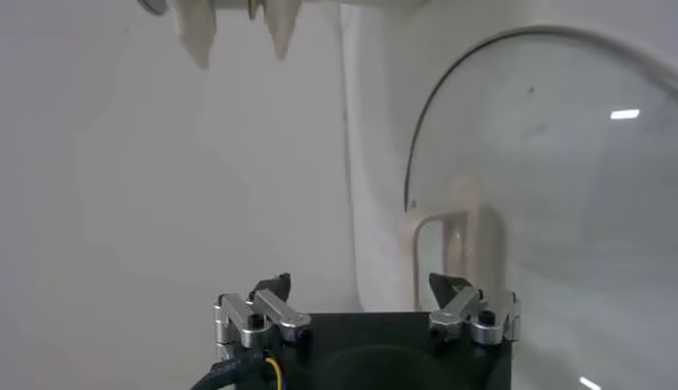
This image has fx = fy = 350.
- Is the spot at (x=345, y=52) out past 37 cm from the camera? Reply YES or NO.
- YES
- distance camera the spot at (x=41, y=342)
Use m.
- In camera coordinates, the spot at (x=41, y=342) has a depth of 0.504 m.
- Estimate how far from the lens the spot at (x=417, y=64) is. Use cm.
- The spot at (x=417, y=64) has a depth from the camera of 32.8 cm.
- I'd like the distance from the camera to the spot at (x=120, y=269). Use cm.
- Measured from the camera, the spot at (x=120, y=269) is 52.3 cm away.
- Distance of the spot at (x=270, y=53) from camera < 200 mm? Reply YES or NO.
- NO
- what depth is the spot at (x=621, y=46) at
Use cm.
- Looking through the camera, the spot at (x=621, y=46) is about 15.4 cm away.
